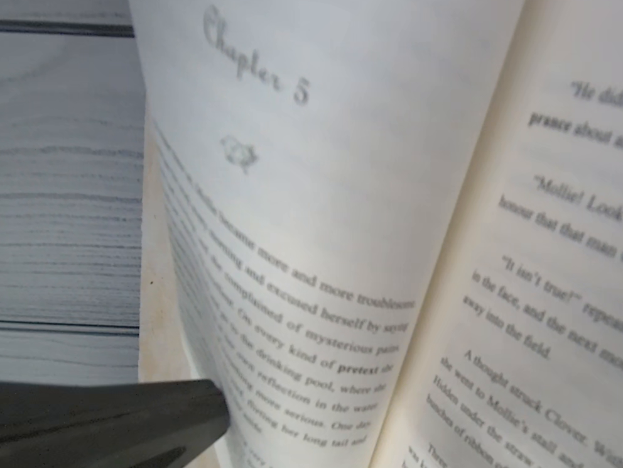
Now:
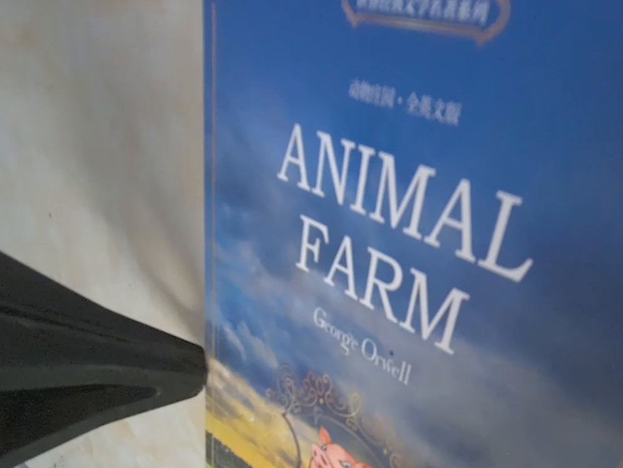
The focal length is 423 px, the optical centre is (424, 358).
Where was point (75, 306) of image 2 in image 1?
moved
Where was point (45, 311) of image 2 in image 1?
moved
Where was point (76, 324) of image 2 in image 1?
moved
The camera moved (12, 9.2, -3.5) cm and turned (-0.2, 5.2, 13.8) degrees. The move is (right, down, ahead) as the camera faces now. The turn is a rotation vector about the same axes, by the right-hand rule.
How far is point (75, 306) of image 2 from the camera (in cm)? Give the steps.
Same point in image 1: it moved, so can't triangulate
Depth by eye ≈ 12.1 cm
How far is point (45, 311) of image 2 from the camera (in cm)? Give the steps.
Same point in image 1: it moved, so can't triangulate
Depth by eye ≈ 11.6 cm
